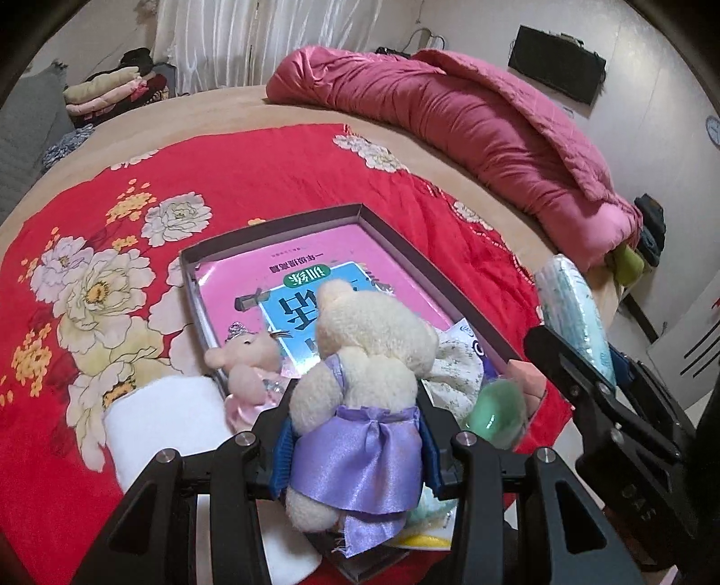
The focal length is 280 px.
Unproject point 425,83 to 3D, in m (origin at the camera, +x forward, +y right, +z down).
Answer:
(0.572, 0.195, -0.667)

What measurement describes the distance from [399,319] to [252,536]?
9.1 cm

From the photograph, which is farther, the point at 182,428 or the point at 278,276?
the point at 278,276

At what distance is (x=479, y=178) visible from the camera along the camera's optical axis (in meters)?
0.584

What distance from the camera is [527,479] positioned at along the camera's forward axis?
0.061 metres

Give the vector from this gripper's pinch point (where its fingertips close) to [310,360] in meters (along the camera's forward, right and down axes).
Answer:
(0.087, -0.037, 0.002)

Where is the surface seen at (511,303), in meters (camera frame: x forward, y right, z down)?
(0.306, 0.192, -0.013)

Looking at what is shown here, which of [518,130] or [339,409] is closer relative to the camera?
[339,409]

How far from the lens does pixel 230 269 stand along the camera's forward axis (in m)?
0.254

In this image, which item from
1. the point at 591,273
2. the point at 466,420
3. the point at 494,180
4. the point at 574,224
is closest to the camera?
the point at 466,420

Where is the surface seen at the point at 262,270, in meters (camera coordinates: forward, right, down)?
(0.264, -0.095, -0.044)

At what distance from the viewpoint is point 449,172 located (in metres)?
0.576

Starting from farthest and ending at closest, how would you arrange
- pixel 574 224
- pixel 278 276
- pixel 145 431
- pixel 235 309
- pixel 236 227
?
pixel 574 224, pixel 236 227, pixel 278 276, pixel 235 309, pixel 145 431

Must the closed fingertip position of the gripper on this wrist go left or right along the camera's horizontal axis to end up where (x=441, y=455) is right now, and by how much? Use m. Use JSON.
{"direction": "right", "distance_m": 0.025}

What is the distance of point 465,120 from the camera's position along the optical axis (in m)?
0.522

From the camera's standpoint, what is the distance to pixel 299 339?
0.746 ft

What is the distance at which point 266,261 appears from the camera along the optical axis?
27.2 centimetres

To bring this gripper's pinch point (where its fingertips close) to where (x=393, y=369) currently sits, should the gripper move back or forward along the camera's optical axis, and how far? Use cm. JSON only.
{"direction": "back", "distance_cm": 3.3}

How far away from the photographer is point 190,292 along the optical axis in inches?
8.09

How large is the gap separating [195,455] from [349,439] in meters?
0.051

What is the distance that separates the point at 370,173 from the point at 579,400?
482 millimetres

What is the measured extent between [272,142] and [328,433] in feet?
1.910

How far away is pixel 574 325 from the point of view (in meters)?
0.102

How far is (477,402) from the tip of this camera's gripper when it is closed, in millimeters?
91

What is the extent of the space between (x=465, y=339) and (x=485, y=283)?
0.134 m

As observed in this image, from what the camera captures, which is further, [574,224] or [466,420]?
[574,224]

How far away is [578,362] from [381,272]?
22.8cm
